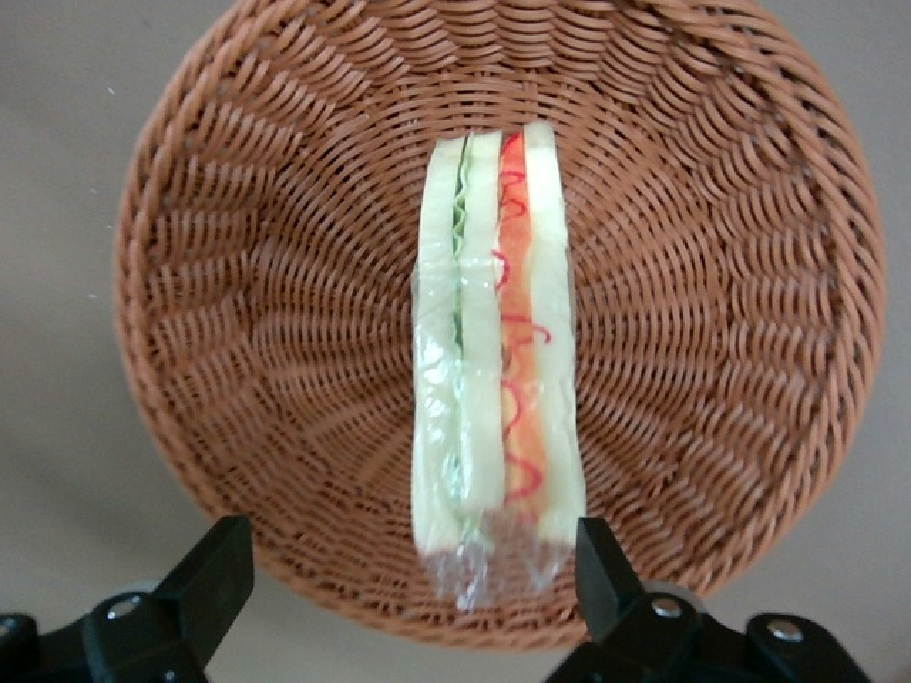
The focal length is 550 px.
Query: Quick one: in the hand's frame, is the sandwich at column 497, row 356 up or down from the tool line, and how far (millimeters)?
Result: Approximately 49 millimeters up.
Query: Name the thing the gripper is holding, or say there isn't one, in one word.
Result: Nothing
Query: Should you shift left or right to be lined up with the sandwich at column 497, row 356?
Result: Right, no doubt.
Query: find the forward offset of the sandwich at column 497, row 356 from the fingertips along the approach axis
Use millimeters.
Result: Roughly 11 millimeters ahead of the tips.
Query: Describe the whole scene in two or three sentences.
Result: A round, brown woven basket sits on a plain grey surface, seen from above. Inside it lies a long sandwich in clear plastic wrap, with pale bread, a wavy green layer and an orange-red filling with red squiggles. Two black gripper fingers reach in from the bottom corners of the view.
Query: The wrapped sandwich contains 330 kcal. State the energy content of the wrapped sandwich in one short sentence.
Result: The wrapped sandwich contains 330 kcal.
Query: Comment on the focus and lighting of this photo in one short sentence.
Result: The photo is slightly soft, with fairly even, muted lighting.
